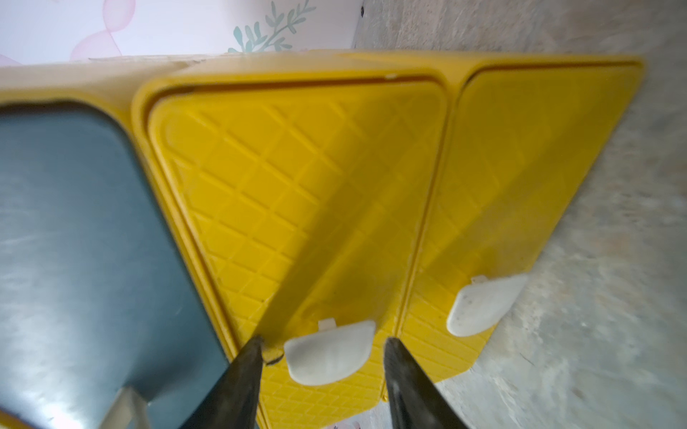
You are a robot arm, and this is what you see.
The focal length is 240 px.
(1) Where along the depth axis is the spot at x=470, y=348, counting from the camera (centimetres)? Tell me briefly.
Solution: The estimated depth of the spot at x=470, y=348 from the camera is 15.2 centimetres.
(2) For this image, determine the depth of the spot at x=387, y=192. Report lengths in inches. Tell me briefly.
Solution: Relative to the camera, the spot at x=387, y=192 sits at a depth of 2.9 inches.
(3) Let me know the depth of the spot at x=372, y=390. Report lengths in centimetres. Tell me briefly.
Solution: In this image, the depth of the spot at x=372, y=390 is roughly 13.8 centimetres.
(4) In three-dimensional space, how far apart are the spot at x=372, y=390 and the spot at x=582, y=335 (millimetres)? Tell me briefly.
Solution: The distance of the spot at x=372, y=390 from the spot at x=582, y=335 is about 105 millimetres.
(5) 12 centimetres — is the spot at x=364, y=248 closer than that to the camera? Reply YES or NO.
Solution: YES
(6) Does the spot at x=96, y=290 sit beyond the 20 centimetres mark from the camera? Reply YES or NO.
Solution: NO
